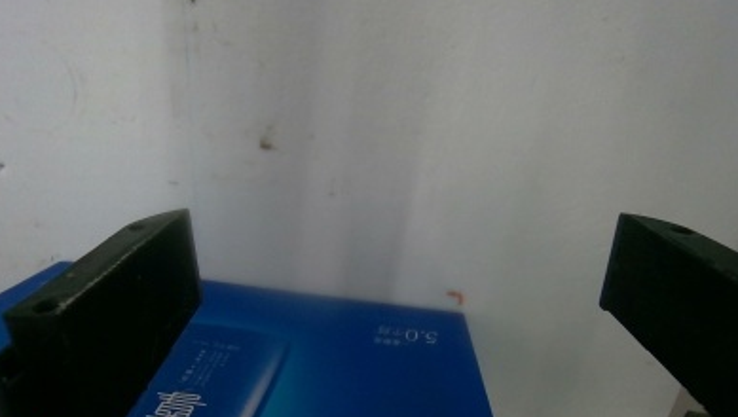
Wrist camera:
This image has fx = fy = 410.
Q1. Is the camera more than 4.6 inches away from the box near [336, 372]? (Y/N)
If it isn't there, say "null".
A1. Y

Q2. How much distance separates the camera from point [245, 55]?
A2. 8 inches

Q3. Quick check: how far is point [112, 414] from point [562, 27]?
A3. 8 inches

